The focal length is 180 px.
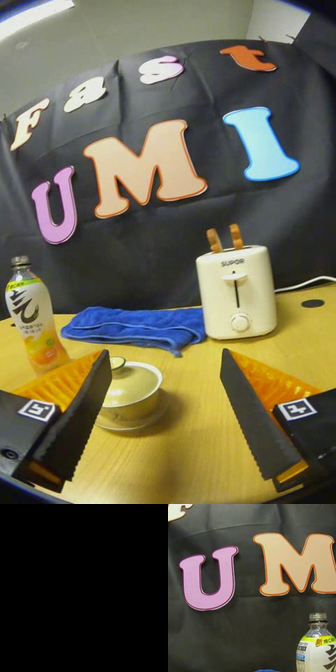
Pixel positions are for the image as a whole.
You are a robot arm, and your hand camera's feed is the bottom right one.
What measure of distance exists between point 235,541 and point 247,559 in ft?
0.434

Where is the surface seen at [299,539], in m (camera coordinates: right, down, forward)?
(0.230, -0.274, 0.826)

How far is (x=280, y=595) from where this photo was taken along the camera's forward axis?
30.54 inches

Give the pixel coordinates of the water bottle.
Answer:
[316, 668]

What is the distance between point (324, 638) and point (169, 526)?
3.657ft

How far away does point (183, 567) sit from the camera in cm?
90.6

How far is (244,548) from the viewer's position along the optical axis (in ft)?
2.783

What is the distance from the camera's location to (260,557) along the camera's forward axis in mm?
818

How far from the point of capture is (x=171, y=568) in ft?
2.971

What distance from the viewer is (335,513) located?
86.7cm

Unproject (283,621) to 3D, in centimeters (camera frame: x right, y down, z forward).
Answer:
(13.7, 15.7, 75.3)

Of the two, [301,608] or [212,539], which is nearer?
[301,608]

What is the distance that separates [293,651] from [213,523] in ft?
2.768

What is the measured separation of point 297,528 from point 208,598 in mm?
594

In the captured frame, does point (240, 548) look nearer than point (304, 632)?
No

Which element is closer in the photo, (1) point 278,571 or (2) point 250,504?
(1) point 278,571

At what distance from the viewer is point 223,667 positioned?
0.735 m

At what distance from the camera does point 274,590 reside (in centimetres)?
76.9
